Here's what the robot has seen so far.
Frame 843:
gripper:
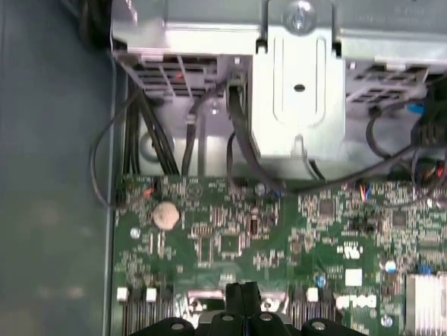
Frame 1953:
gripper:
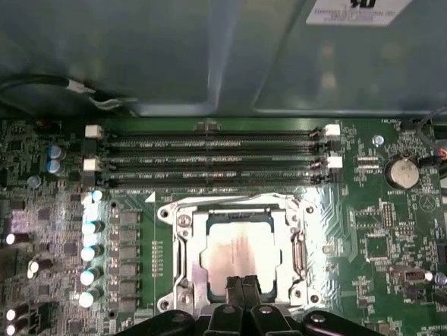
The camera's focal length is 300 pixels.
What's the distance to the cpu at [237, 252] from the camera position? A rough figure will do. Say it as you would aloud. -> nineteen centimetres
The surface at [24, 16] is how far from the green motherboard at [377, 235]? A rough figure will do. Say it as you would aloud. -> twenty-two centimetres
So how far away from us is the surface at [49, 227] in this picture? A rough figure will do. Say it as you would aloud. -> nineteen centimetres
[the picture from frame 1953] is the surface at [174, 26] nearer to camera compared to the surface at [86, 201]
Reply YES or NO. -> YES
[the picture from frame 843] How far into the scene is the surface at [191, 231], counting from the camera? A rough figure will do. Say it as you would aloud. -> twenty-three centimetres
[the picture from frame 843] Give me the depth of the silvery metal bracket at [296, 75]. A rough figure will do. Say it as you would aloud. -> sixteen centimetres
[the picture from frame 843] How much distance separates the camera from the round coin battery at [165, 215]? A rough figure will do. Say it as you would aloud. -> twenty-three centimetres
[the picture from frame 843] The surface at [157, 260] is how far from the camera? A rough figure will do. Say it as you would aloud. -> twenty-three centimetres
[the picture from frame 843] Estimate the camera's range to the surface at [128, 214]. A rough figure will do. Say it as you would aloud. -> twenty-three centimetres
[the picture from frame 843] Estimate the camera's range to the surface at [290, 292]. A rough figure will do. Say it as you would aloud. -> twenty-three centimetres
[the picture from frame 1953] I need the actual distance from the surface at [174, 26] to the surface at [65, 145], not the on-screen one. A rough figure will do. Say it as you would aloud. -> thirteen centimetres
